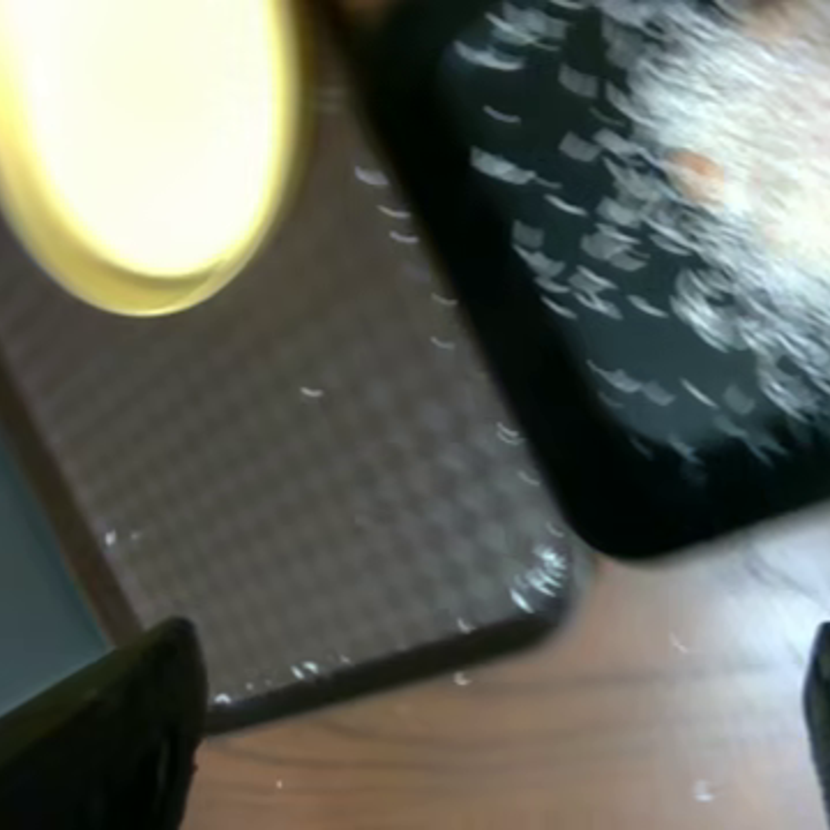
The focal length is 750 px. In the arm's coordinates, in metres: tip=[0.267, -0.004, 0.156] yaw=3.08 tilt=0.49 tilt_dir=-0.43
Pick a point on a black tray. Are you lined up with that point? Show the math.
Black tray: at (665, 480)
Where the gripper would land: (728, 405)
Gap right in the image ≈ -0.018 m
Gap up in the image ≈ -0.029 m
Image right, in the arm's axes = (cos(yaw), sin(yaw)) = (cos(3.08), sin(3.08)) = (-0.998, 0.062)
Image up, in the arm's axes = (-sin(yaw), cos(yaw)) = (-0.062, -0.998)
Move = gap right × image right + gap up × image up = -0.018 × (-0.998, 0.062) + (-0.029) × (-0.062, -0.998) = (0.020, 0.028) m
Target = tip + move = (0.267, -0.004) + (0.020, 0.028) = (0.287, 0.024) m
Distance to move = √(0.020² + 0.028²) = 0.034 m
Lined up (within 0.02 m)? 0.034 ≥ 0.02, so no
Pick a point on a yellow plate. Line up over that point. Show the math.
Yellow plate: at (130, 93)
Where the gripper would land: (728, 405)
Gap right in the image ≈ -0.256 m
Gap up in the image ≈ 0.107 m
Image right, in the arm's axes = (cos(yaw), sin(yaw)) = (cos(3.08), sin(3.08)) = (-0.998, 0.062)
Image up, in the arm's axes = (-sin(yaw), cos(yaw)) = (-0.062, -0.998)
Move = gap right × image right + gap up × image up = -0.256 × (-0.998, 0.062) + 0.107 × (-0.062, -0.998) = (0.249, -0.123) m
Target = tip + move = (0.267, -0.004) + (0.249, -0.123) = (0.516, -0.127) m
Distance to move = √(0.249² + (-0.123)²) = 0.278 m
Lined up before moving (within 0.02 m)? 0.278 ≥ 0.02, so no
